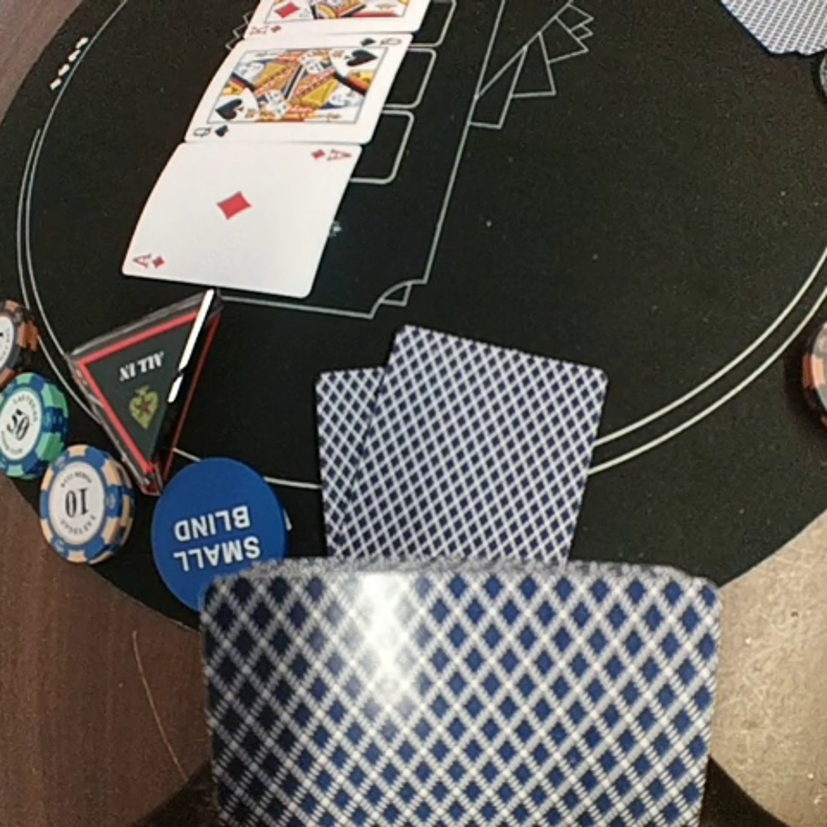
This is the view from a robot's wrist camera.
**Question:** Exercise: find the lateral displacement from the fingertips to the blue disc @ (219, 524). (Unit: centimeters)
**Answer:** Left by 7.3 centimeters

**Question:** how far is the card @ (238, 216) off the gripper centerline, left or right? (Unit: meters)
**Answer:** Left by 0.081 meters

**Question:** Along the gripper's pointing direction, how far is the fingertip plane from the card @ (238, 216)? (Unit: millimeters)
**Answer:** 142 millimeters

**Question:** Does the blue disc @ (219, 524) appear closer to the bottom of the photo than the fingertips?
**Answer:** No

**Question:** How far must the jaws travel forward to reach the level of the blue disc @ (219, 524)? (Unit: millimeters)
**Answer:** 75 millimeters

